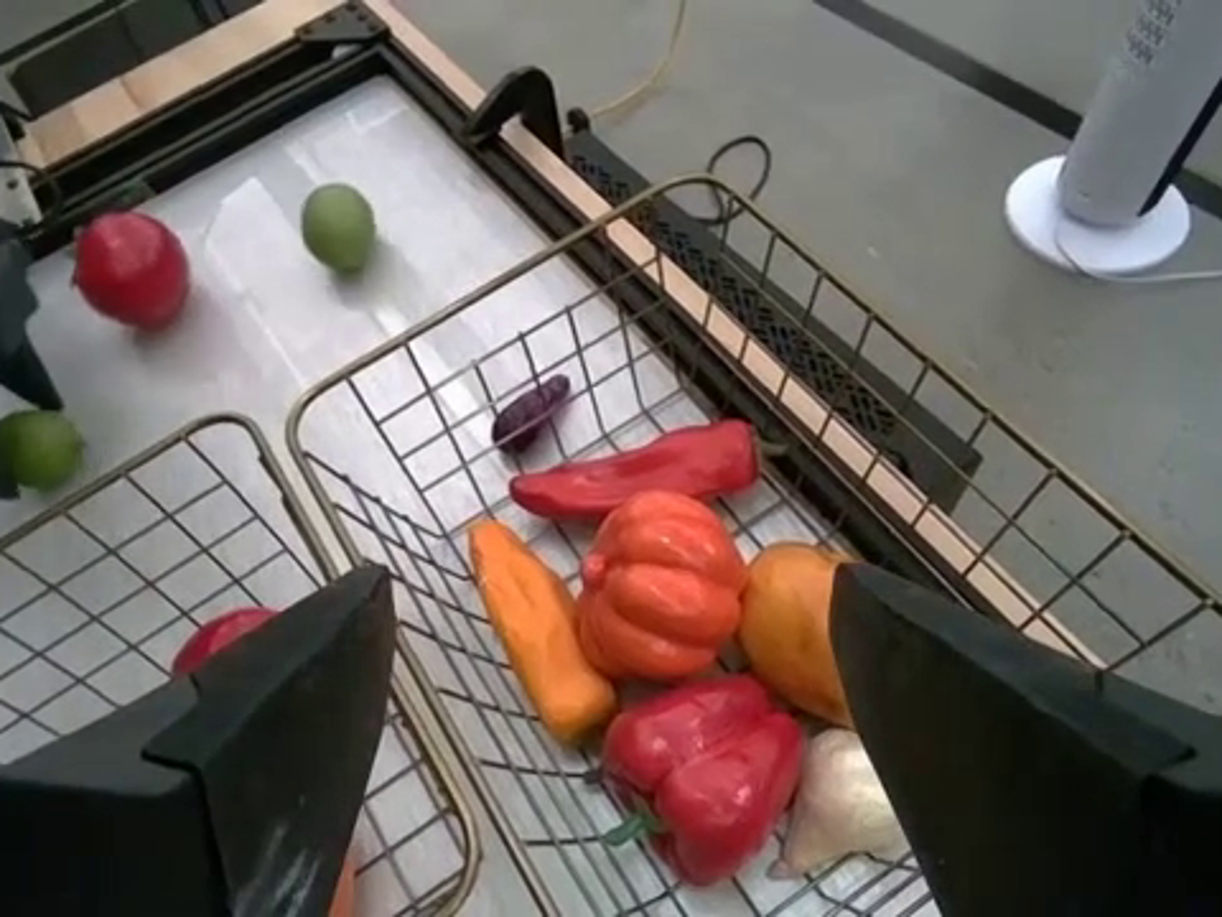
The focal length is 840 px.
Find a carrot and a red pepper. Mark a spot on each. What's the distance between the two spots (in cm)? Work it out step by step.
Carrot: at (523, 589), depth ~ 39.3 cm
Red pepper: at (706, 747), depth ~ 31.5 cm
Gap across the image ~ 8.5 cm
Depth gap = 39.3 - 31.5 = 7.8 cm
Distance = sqrt(gap across the image**2 + depth gap**2) = sqrt(8.5**2 + 7.8**2) = 11.5 cm
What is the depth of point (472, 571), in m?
0.434
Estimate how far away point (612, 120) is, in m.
1.912
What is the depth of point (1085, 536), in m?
1.218
